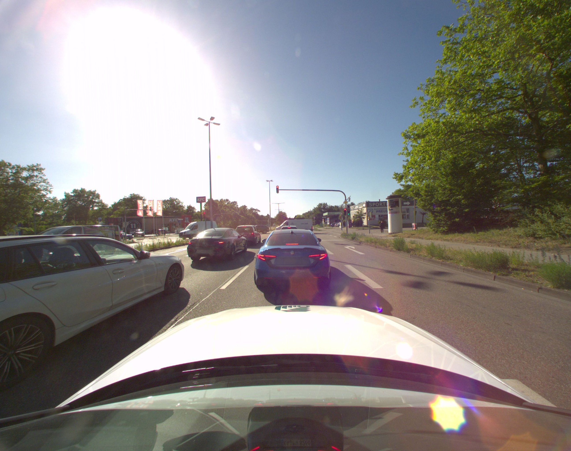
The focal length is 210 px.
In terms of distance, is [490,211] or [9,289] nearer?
[9,289]

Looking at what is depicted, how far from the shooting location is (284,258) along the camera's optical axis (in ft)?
15.6

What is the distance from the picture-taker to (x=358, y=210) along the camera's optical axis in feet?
205

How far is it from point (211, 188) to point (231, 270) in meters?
21.1

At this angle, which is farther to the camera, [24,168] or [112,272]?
[24,168]

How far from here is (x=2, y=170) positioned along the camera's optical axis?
19.1m

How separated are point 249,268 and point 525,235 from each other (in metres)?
12.8

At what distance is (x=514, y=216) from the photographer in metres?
12.6

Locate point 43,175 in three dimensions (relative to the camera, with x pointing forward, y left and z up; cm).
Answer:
(2226, 2563, 498)

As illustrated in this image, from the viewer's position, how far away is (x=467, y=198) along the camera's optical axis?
12.9 m

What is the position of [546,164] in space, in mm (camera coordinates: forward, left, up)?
(11559, -13916, 3173)

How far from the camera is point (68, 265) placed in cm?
385

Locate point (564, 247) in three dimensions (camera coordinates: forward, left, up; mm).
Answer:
(7892, -10146, -846)

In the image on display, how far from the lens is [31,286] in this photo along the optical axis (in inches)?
89.8

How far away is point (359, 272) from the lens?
675 cm

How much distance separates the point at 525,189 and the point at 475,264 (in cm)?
674

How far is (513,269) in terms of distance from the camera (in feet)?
19.3

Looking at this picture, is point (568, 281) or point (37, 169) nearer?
point (568, 281)

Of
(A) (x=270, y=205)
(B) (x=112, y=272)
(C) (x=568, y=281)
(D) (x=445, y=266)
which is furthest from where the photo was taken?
(A) (x=270, y=205)

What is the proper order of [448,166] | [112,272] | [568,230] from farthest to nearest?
[448,166]
[568,230]
[112,272]

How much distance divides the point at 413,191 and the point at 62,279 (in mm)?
20080

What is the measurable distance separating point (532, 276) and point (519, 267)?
1119 millimetres

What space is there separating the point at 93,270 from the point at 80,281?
238mm
